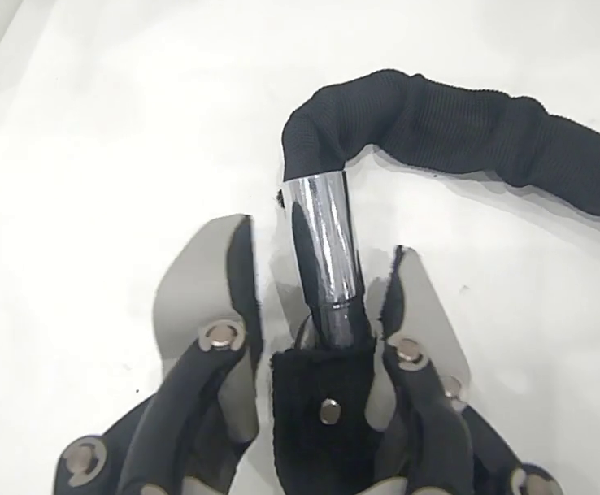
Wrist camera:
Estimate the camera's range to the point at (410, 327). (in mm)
99 mm.
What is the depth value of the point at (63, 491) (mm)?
66 mm.
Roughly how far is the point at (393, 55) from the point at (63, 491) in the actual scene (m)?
0.186 m.
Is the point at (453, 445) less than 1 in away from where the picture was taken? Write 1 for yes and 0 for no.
0
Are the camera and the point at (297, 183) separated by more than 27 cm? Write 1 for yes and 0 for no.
0
